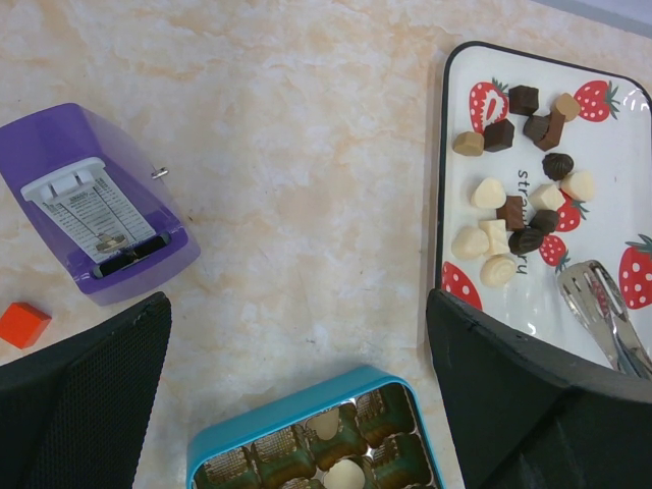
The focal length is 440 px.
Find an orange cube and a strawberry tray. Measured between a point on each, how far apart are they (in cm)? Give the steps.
Orange cube: pixel (22, 323), depth ≈ 31.6 cm
Strawberry tray: pixel (607, 233), depth ≈ 47.1 cm
Gap across the image ≈ 53.8 cm
Depth gap = 47.1 − 31.6 = 15.5 cm
Total distance = √(gap across the image² + depth gap²) = √(53.8² + 15.5²) = 56.0 cm
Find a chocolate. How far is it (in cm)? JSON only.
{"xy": [556, 160], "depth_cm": 45.2}
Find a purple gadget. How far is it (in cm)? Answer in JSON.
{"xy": [89, 188], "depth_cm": 19.3}
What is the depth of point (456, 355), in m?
0.12
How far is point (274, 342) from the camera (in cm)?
38.0
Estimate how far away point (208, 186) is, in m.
0.38
